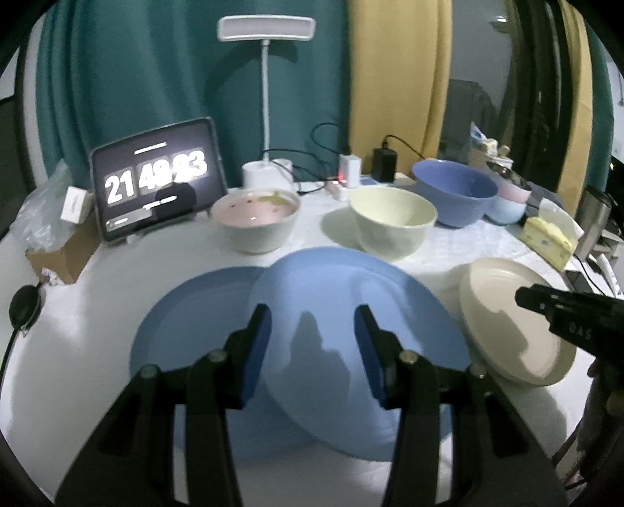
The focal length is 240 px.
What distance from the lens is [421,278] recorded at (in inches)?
10.83

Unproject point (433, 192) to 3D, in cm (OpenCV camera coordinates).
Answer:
(18.9, -9.1, 32.7)

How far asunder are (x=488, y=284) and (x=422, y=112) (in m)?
0.38

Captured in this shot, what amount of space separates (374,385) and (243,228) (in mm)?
223

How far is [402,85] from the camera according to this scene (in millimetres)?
371

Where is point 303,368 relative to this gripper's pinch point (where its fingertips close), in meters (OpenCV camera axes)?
(-0.004, 0.038, 0.007)

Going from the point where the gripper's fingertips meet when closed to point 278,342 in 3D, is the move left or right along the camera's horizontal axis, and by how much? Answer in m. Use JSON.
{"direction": "left", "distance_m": 0.020}

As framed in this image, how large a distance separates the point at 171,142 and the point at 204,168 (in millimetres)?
86

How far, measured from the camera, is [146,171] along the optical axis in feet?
1.07

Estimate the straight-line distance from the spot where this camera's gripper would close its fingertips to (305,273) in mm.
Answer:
75

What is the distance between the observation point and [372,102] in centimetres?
39.8

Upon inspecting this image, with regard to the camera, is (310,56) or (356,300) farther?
(310,56)

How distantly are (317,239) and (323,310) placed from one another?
0.555 feet

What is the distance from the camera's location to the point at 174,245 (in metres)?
0.32

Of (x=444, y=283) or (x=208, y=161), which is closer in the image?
(x=444, y=283)

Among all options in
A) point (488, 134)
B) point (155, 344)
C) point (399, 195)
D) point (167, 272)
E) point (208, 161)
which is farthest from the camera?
point (488, 134)

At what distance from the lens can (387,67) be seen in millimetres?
345

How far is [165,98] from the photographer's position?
32.5 centimetres

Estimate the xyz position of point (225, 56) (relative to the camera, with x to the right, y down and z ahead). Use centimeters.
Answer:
(-15.6, -35.6, 30.8)

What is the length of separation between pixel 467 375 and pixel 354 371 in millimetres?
96

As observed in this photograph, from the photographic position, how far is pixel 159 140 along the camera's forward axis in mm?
330

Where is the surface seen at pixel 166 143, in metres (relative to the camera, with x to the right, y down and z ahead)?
(-0.256, -0.193, 0.338)

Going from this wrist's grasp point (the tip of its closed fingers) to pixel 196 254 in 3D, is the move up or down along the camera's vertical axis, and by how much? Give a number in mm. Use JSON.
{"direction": "up", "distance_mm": 31}

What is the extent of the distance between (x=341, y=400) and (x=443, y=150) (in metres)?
0.94

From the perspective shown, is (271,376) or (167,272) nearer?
(271,376)

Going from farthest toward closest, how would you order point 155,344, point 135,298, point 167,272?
point 167,272, point 135,298, point 155,344

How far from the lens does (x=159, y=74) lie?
0.29m
